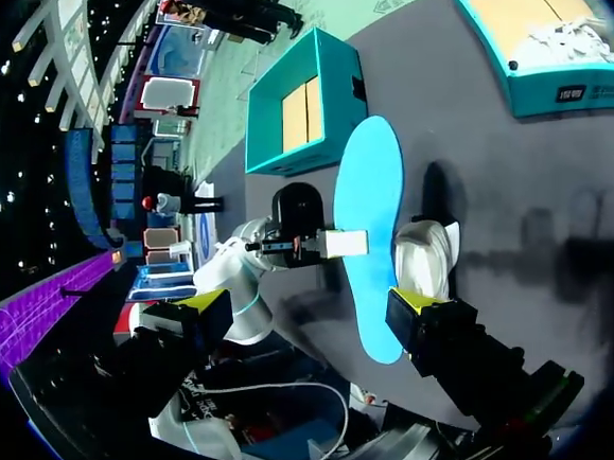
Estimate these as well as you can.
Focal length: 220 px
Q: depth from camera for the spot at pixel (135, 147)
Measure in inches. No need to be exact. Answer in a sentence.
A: From the viewpoint of this photo, the spot at pixel (135, 147) is 217in away.
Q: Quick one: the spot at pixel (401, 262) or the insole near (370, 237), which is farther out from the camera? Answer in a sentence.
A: Of the insole near (370, 237) and the spot at pixel (401, 262), the one sitting further away is the spot at pixel (401, 262).
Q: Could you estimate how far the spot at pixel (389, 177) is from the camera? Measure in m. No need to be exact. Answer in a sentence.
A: The spot at pixel (389, 177) appears at a camera distance of 0.19m.
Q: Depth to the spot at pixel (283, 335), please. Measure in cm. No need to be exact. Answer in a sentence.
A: The distance from the camera to the spot at pixel (283, 335) is 85cm.
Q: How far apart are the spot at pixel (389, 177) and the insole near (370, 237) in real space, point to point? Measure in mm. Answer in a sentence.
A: The 3D distance between the spot at pixel (389, 177) and the insole near (370, 237) comes to 57mm.
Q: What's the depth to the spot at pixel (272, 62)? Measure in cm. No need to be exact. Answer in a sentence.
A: The spot at pixel (272, 62) has a depth from the camera of 145cm.
